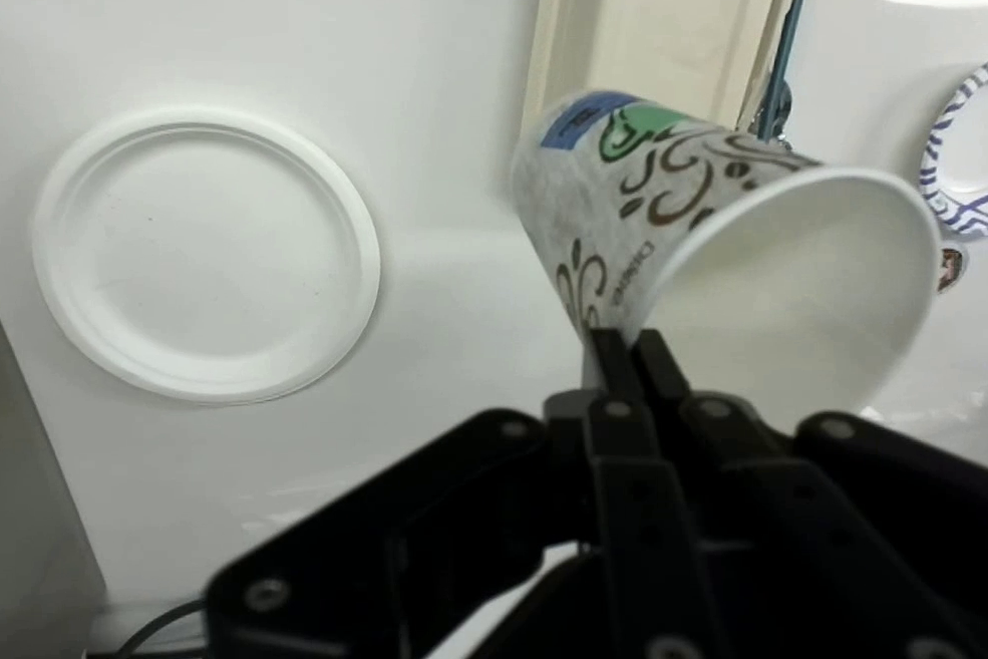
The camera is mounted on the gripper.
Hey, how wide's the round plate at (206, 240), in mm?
225 millimetres

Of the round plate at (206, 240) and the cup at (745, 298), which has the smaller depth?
The cup

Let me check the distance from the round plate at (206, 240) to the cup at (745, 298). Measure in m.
0.401 metres

